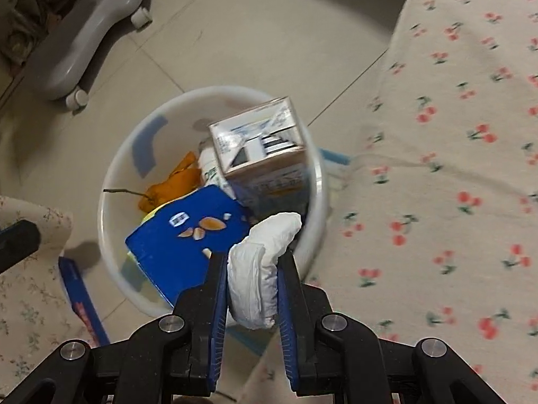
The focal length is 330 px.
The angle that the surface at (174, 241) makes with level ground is 37 deg.
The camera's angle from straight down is 25 deg.
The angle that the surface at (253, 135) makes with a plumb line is 78 deg.
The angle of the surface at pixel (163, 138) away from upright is 5 deg.
